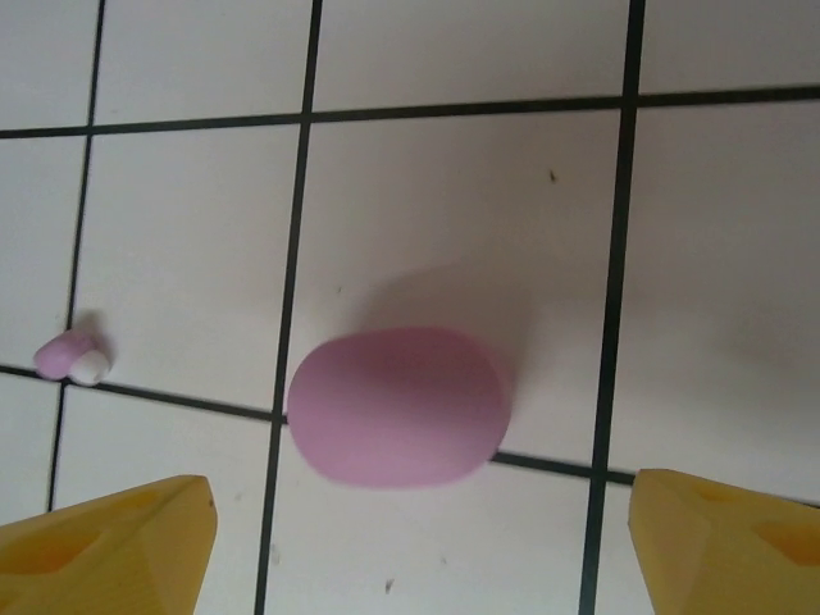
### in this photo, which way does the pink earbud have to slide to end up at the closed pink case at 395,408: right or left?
right

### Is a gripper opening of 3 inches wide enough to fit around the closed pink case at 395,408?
yes

